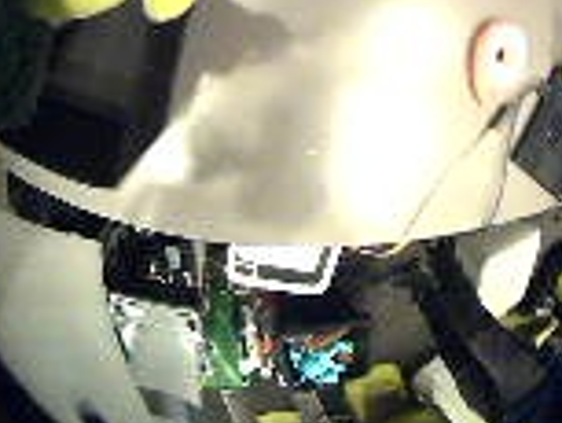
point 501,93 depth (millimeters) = 372
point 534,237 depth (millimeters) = 1202
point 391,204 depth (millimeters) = 453
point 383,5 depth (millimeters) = 279
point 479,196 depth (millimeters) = 486
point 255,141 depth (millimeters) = 372
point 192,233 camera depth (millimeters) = 440
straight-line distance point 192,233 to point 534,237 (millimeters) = 1624
